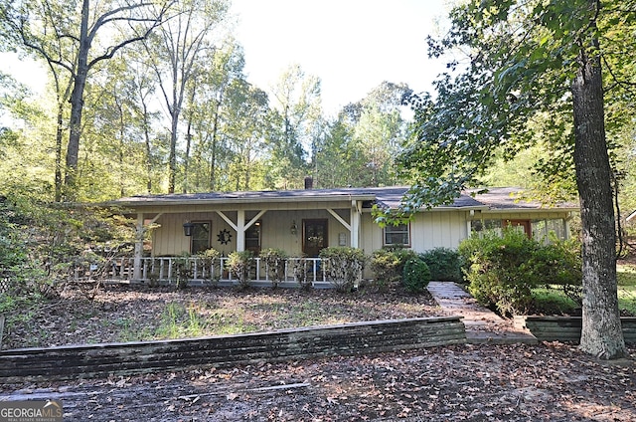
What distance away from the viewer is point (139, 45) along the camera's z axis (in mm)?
19547

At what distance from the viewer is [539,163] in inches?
228

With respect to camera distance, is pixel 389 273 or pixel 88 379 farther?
pixel 389 273

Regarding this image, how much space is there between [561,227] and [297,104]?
735 inches

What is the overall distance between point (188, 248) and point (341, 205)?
5835 millimetres

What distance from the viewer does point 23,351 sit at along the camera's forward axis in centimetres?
376

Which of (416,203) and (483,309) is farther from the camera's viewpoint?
(483,309)

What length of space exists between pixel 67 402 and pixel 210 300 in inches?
172

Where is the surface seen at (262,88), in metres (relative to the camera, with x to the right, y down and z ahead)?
(-4.00, -8.91, 24.38)

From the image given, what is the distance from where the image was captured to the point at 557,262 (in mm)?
5164

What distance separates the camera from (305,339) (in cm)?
423

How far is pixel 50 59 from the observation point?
12.1 metres

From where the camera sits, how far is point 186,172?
2114 cm

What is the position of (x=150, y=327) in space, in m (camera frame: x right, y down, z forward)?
(-2.65, 1.85, 5.32)

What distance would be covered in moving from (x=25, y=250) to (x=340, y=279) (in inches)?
238

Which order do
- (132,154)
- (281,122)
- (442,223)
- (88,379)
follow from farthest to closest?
(281,122), (132,154), (442,223), (88,379)

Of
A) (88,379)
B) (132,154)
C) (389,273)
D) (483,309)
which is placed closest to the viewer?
(88,379)

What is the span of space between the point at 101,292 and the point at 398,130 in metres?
22.5

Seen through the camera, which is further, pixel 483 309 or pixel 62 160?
pixel 62 160

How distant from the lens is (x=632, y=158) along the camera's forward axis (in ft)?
32.2

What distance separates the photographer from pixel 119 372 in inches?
147

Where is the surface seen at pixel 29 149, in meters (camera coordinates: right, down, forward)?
(-9.51, -2.01, 11.05)

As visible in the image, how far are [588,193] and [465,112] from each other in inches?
74.5
